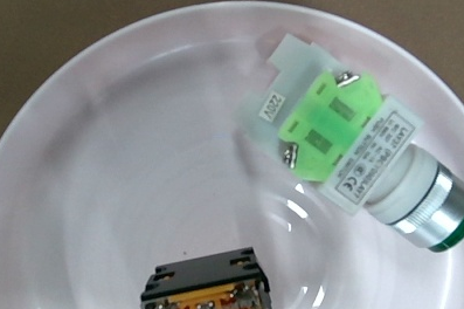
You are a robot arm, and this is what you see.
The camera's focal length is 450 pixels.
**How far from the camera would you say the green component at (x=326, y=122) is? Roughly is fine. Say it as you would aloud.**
thirteen centimetres

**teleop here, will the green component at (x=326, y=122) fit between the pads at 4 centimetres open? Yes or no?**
yes

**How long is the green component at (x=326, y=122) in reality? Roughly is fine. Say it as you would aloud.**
three centimetres

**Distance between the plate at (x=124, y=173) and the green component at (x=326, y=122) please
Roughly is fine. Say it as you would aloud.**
seven centimetres

